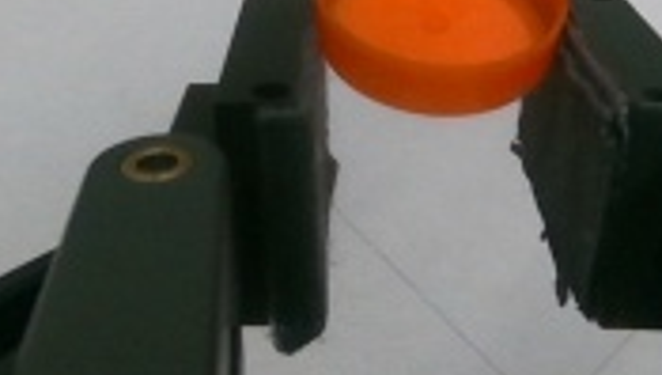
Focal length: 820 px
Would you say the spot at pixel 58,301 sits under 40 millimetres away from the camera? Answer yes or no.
no

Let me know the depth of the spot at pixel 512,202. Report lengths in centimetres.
18.7 centimetres

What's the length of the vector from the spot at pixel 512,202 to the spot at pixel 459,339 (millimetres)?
36 millimetres

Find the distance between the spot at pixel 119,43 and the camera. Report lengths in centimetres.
21.2 centimetres

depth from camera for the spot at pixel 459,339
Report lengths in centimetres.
17.0 centimetres

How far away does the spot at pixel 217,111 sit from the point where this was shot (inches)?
3.1 inches

